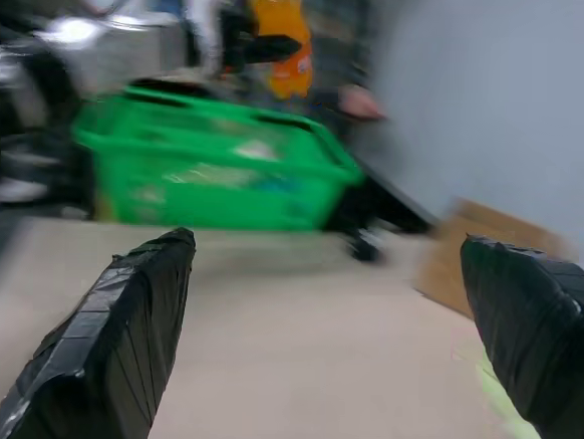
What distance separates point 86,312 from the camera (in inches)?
2.42

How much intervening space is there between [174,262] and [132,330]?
0.02 metres

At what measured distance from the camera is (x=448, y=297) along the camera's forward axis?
0.55 meters

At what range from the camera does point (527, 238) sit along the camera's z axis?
1.778 feet

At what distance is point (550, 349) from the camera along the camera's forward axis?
68 millimetres

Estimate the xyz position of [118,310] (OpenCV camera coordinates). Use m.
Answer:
(-0.027, 0.014, 0.062)

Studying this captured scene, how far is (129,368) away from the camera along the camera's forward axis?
63 millimetres

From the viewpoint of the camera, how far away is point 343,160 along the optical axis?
67.1cm

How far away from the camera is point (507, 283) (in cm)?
8.1

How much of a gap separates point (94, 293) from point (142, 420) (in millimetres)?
24

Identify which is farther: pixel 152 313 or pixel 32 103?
pixel 32 103

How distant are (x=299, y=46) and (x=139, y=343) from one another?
44.0cm

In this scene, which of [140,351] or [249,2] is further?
[249,2]

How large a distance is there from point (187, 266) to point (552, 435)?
8.1 centimetres

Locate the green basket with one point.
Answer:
[219,170]

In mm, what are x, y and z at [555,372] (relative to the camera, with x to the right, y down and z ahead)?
(44, 26, 67)

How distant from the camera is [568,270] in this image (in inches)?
2.89

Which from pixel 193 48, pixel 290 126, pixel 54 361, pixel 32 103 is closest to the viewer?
pixel 54 361
